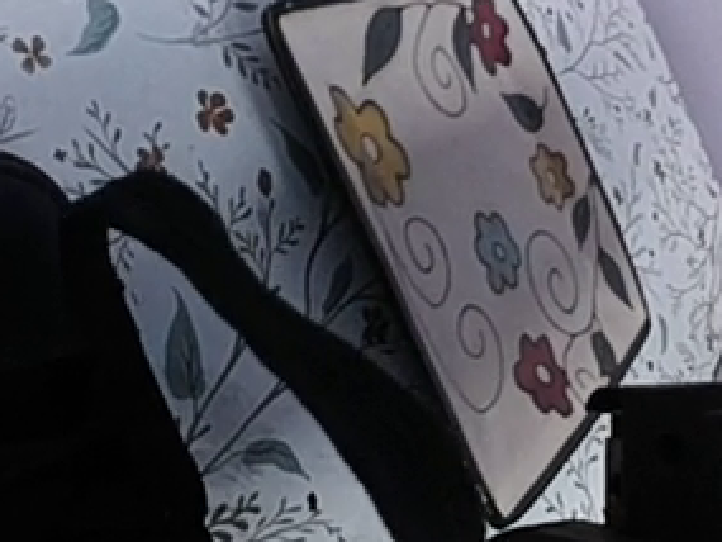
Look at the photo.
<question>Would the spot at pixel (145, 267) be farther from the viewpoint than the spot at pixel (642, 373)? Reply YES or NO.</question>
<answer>NO.</answer>
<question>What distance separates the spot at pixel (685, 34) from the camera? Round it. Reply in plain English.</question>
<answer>By my estimate, the spot at pixel (685, 34) is 72 centimetres from the camera.</answer>
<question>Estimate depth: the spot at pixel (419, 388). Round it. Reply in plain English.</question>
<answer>In this image, the depth of the spot at pixel (419, 388) is roughly 32 centimetres.</answer>
